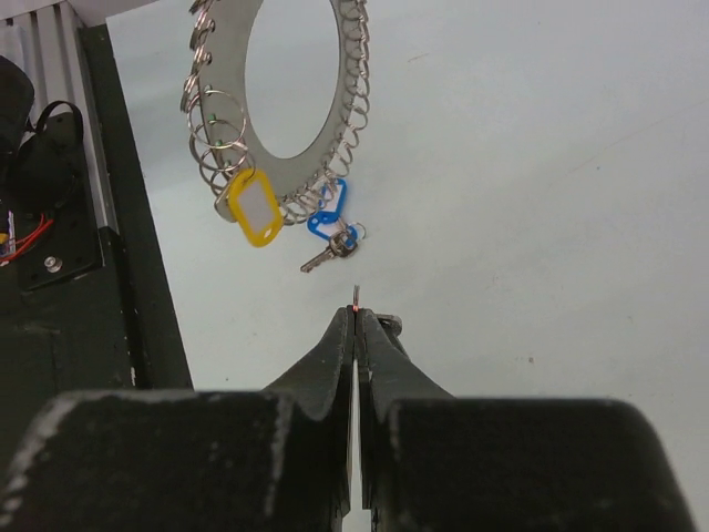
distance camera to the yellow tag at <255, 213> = 0.200 m.
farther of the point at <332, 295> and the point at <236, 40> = The point at <332, 295>.
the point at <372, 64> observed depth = 0.469 m.
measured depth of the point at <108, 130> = 0.465 m.
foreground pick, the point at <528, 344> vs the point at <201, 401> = The point at <201, 401>.
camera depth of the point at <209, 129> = 0.176 m.
